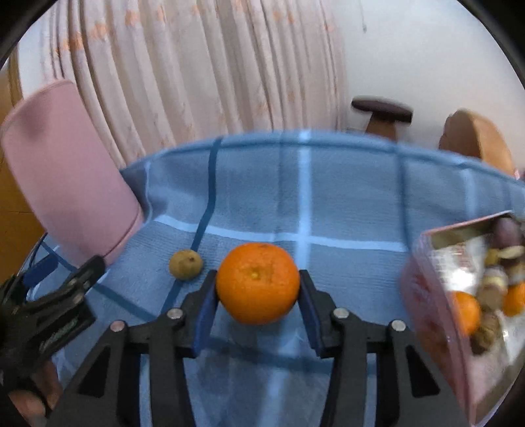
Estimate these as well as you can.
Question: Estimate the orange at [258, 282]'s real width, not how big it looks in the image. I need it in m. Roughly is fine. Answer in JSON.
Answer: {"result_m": 0.04}

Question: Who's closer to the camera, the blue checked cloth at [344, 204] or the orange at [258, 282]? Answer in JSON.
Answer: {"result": "orange"}

